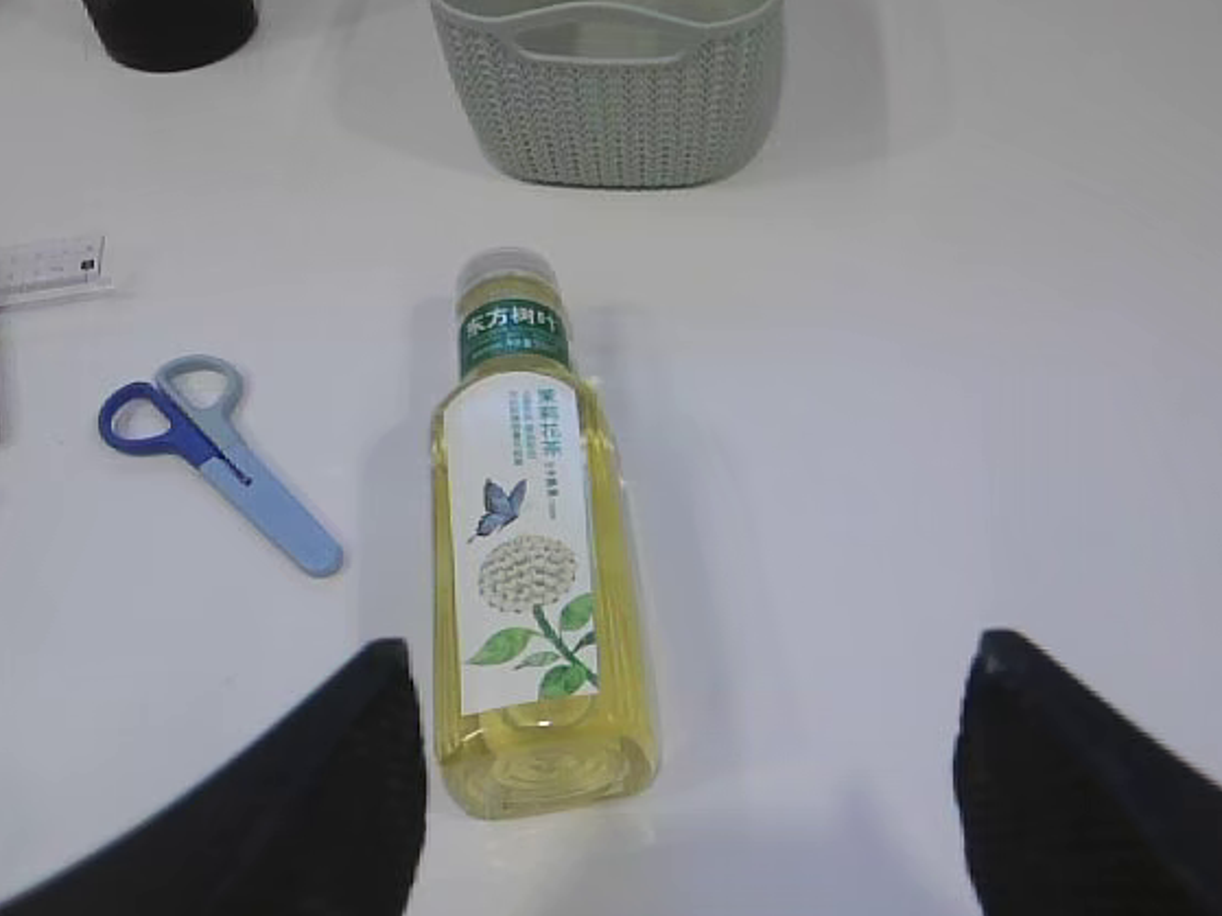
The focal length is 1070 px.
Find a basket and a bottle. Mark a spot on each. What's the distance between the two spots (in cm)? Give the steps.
Basket: pixel (606, 57), depth ≈ 43.6 cm
Bottle: pixel (534, 547), depth ≈ 31.5 cm
Offset in the image plane ≈ 18.7 cm
Depth offset = 43.6 − 31.5 = 12.1 cm
Distance = √(offset in the image plane² + depth offset²) = √(18.7² + 12.1²) = 22.3 cm
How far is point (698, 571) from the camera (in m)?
0.383
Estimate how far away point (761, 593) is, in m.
0.378
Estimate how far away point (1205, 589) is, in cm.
38.2
